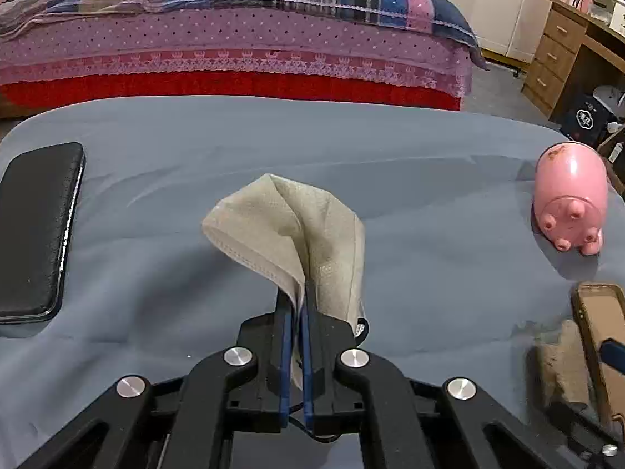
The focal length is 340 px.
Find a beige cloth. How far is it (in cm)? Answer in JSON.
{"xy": [287, 230], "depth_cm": 12.9}
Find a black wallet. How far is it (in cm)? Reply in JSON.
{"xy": [16, 280], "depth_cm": 15.7}
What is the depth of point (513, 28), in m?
2.04
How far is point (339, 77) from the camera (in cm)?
104.5
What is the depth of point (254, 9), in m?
0.90
